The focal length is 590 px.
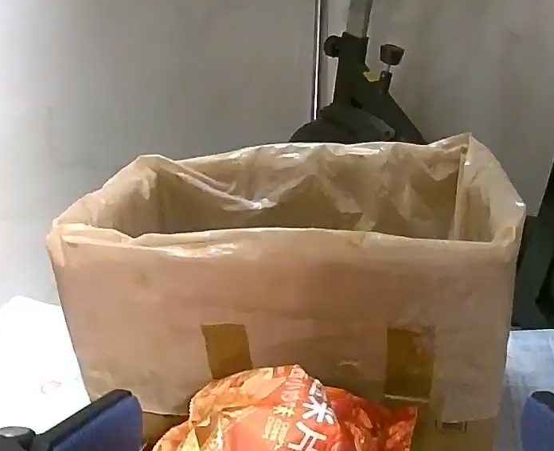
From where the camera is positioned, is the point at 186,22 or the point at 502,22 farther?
the point at 186,22

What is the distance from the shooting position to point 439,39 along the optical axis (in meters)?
1.43

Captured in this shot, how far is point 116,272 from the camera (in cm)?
36.4

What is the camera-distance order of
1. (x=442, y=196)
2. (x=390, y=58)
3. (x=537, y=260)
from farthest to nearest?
(x=390, y=58) > (x=537, y=260) > (x=442, y=196)

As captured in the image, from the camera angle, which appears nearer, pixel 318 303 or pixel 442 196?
pixel 318 303

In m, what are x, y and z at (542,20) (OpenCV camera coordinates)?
(0.588, -0.471, 1.200)

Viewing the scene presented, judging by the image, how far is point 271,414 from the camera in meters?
0.27

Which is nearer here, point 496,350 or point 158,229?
point 496,350

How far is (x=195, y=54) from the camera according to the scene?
4.921 feet

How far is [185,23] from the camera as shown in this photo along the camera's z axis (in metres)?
1.47

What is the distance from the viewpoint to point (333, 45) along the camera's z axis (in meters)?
1.36

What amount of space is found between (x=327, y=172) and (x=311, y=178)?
15mm

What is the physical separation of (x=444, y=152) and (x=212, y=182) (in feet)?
0.68

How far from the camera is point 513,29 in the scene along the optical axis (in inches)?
49.83

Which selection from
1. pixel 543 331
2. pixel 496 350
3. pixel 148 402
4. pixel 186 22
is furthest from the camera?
pixel 186 22

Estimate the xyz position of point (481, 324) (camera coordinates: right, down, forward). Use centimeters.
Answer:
(11.8, 5.7, 33.0)

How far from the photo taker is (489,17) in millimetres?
1303

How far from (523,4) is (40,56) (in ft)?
3.61

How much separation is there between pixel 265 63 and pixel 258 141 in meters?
0.22

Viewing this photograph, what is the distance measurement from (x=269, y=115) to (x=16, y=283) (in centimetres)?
82.6

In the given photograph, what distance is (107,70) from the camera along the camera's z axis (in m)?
1.36

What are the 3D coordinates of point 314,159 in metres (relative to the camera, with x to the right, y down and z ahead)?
(0.033, -0.057, 0.520)

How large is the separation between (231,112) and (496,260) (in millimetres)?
1353
